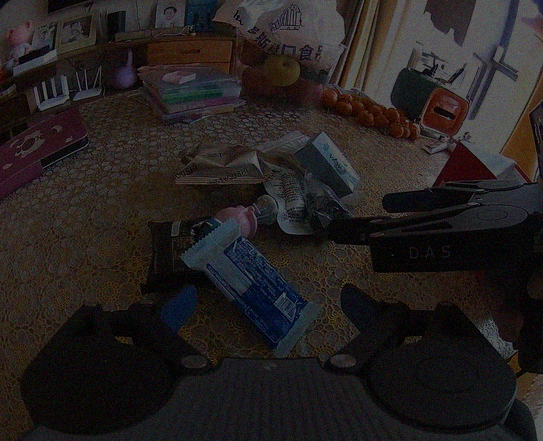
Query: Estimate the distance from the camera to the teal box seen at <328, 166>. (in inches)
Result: approximately 9.9 inches
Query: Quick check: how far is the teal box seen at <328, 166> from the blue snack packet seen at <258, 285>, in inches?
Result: approximately 5.8 inches
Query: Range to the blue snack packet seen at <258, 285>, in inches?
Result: approximately 6.7 inches
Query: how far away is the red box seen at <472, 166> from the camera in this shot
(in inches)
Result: approximately 9.4 inches
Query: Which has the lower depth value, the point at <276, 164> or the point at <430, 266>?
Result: the point at <430, 266>
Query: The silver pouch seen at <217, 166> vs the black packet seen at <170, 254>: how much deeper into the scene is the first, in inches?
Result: approximately 2.3 inches
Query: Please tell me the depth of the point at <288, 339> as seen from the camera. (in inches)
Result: approximately 6.6 inches
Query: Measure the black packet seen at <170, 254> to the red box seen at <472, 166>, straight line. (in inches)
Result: approximately 13.7 inches
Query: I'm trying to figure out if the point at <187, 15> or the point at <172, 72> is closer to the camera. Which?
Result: the point at <172, 72>
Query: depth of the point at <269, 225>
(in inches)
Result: approximately 9.5 inches
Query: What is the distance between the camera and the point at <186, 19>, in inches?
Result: approximately 47.5 inches
